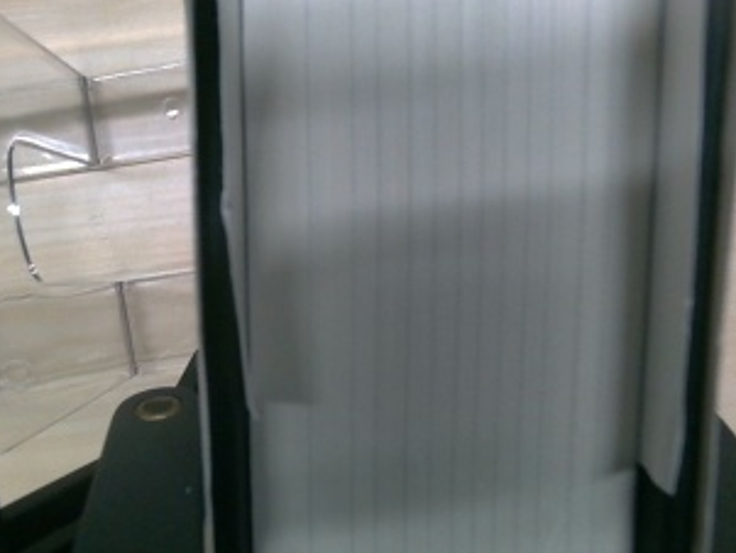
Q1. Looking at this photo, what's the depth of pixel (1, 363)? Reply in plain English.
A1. Pixel (1, 363) appears at a camera distance of 0.247 meters.

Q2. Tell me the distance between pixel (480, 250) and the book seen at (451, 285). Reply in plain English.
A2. The 3D distance between pixel (480, 250) and the book seen at (451, 285) comes to 0.005 meters.

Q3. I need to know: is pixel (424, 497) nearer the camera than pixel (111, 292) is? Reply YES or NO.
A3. YES

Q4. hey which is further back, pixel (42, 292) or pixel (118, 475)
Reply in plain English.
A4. Of pixel (42, 292) and pixel (118, 475), the more distant from the viewpoint is pixel (42, 292).

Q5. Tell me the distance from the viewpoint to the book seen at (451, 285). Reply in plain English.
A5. The distance from the camera to the book seen at (451, 285) is 0.058 meters.

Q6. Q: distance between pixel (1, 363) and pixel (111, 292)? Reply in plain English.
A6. distance from pixel (1, 363) to pixel (111, 292) is roughly 0.065 meters

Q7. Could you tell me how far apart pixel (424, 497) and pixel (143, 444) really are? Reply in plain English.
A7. Going straight from pixel (424, 497) to pixel (143, 444) covers 0.037 meters.

